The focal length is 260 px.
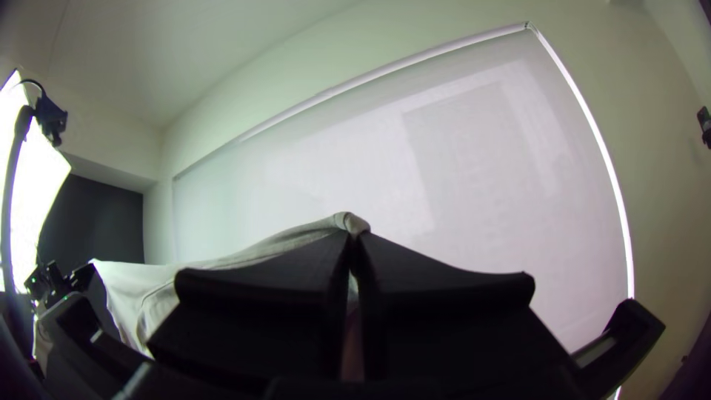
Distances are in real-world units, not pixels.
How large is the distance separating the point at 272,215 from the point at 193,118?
78.2 centimetres

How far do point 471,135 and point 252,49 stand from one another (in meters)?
0.932

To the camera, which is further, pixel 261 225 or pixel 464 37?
pixel 261 225

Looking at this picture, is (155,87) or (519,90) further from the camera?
(155,87)

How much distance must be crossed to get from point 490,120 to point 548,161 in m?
0.204

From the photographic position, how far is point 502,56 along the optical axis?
0.631 m

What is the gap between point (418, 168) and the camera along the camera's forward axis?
0.673 m

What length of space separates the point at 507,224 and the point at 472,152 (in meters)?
0.211

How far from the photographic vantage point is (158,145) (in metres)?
1.315

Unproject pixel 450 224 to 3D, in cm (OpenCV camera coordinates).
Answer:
(24.8, 14.4, 61.4)

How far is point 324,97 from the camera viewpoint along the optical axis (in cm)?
81.7

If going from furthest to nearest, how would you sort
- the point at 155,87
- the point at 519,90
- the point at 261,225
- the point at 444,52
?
1. the point at 155,87
2. the point at 261,225
3. the point at 444,52
4. the point at 519,90

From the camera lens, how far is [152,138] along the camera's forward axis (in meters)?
1.283

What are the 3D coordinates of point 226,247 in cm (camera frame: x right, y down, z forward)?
(-50.7, 31.0, 88.7)

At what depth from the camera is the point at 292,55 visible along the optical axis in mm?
918

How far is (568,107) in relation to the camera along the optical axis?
535mm

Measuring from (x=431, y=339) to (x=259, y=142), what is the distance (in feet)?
3.118

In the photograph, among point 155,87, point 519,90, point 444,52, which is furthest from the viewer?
point 155,87

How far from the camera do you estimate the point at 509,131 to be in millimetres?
597

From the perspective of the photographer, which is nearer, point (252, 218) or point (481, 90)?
point (481, 90)

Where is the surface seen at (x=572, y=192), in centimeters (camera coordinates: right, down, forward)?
(59.0, 6.3, 49.9)

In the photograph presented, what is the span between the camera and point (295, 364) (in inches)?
1.12

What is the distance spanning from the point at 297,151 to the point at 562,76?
906 millimetres
